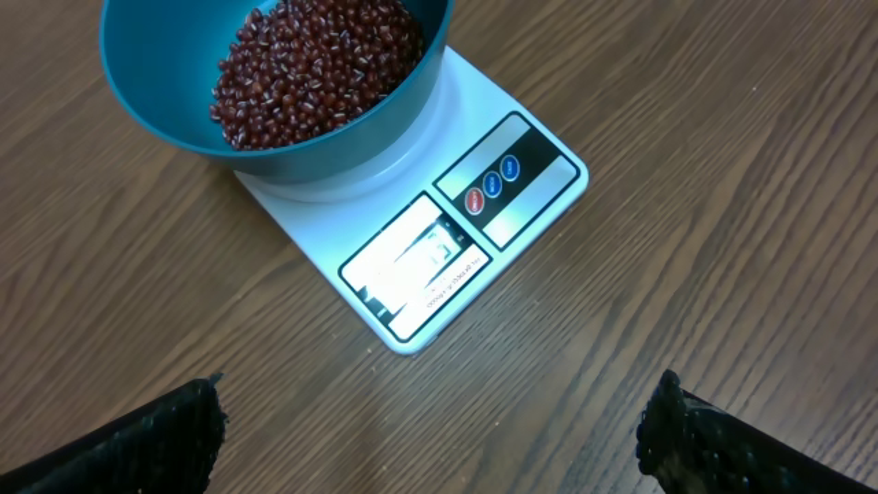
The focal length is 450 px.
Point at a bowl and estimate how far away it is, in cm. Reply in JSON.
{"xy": [166, 39], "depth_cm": 23.3}
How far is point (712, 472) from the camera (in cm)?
7.6
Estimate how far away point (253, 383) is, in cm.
25.2
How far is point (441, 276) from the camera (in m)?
0.244
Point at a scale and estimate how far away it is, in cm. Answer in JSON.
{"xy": [413, 227], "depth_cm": 25.0}
